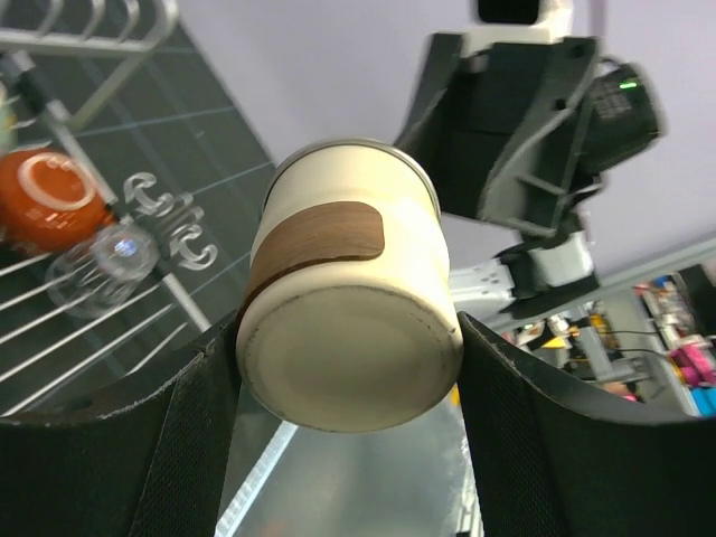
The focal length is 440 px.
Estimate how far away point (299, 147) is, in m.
0.792
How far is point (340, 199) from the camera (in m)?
0.132
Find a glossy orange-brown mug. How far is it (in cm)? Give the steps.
Pixel: (53, 207)
Edge pixels: (49, 148), (59, 251)
Size in pixels = √((59 − 49)² + (251 − 148)²) = 103 px
Physical size ≈ 8.1 cm
Depth = focal length × physical size / size in pixels = 440 × 8.1 / 103 = 34.6 cm
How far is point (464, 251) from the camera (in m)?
0.800
